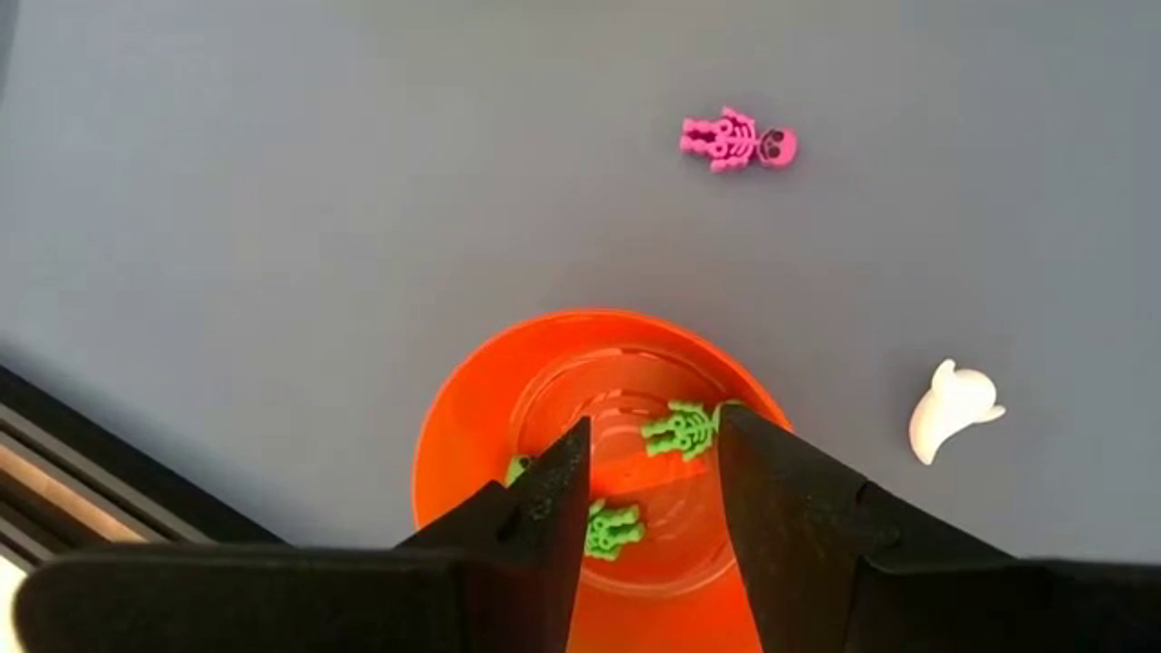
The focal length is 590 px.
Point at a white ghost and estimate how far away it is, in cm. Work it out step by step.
Pixel: (956, 405)
Edges: (909, 431), (987, 378)
Apparent size = √((987 - 909)² + (431 - 378)²) = 94 px
Real size ≈ 2.6 cm
Distance from the camera = focal length · real size / apparent size = 590 · 2.6 / 94 = 16.3 cm
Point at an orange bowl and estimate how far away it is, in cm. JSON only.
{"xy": [599, 363], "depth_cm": 19.8}
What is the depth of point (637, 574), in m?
0.20
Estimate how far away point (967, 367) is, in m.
0.18
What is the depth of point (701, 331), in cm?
19.5
